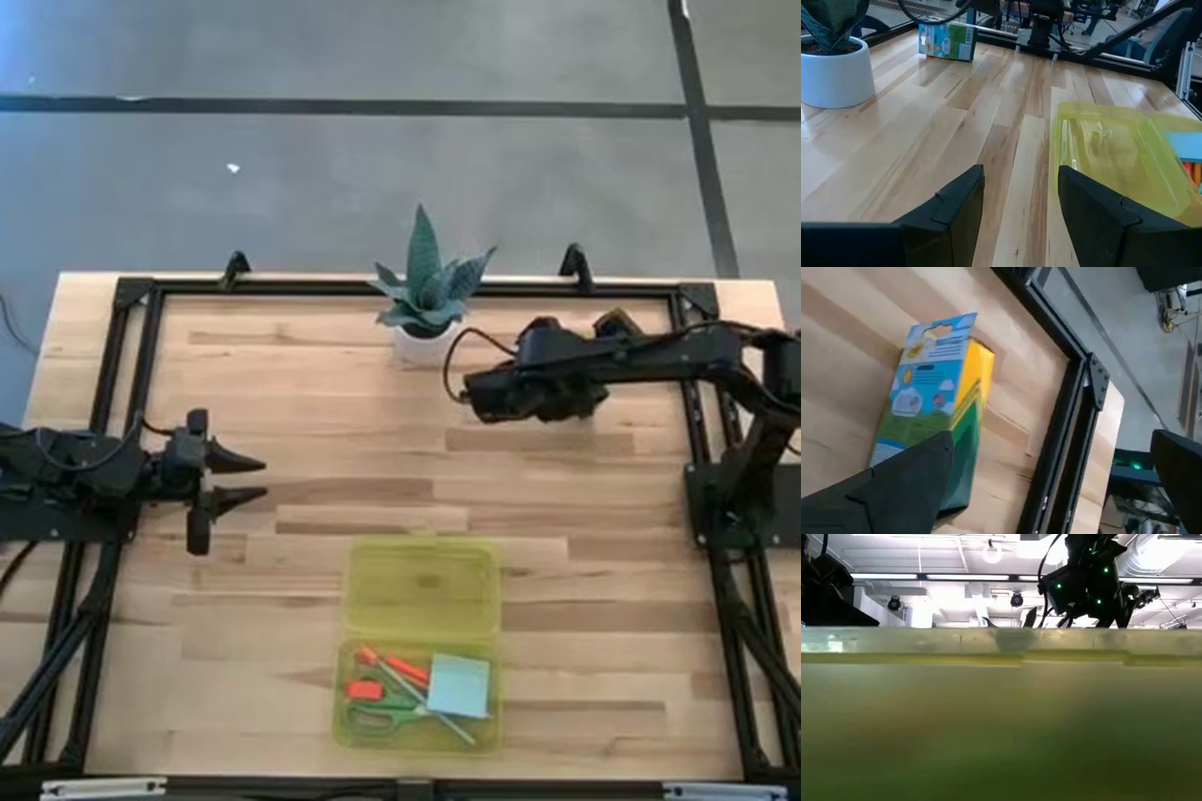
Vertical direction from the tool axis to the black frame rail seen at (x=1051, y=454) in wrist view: Down
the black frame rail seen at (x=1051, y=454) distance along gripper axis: 0.185 m
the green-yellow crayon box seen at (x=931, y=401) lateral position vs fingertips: Left 0.068 m
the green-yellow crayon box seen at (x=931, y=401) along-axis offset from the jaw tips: 0.057 m
